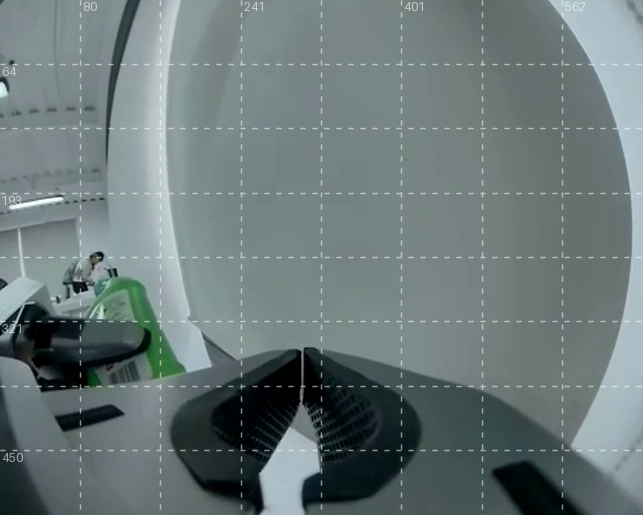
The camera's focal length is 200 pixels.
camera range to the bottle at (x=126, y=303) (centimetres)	15.0
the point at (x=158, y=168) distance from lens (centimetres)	46.8
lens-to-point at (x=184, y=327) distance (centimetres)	55.2
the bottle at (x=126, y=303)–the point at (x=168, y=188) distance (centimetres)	49.7
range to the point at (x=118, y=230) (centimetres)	39.8
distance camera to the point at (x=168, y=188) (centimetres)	48.5
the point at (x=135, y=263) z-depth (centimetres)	44.0
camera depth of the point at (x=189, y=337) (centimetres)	56.3
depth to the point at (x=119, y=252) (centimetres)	40.4
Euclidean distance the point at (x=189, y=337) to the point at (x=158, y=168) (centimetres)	55.5
